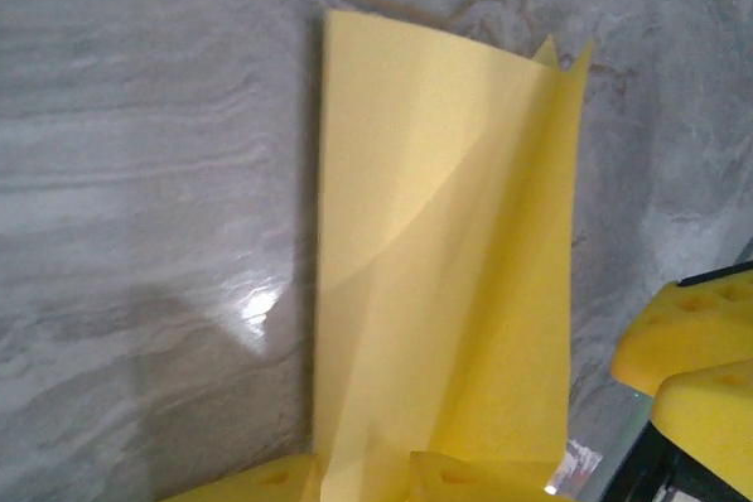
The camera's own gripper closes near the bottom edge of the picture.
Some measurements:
* **EE vertical move in image to aim at the paper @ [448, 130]:** Up
* **gripper advance to level with the paper:** 3 centimeters
